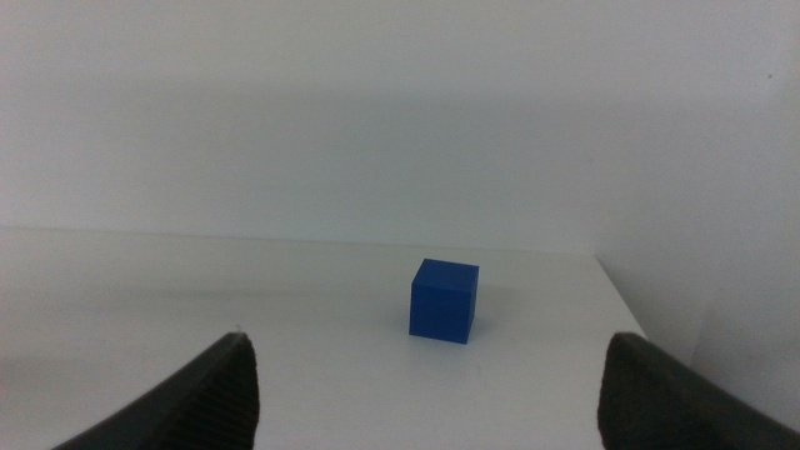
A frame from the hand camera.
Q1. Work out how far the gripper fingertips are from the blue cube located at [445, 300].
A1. Roughly 34.5 centimeters.

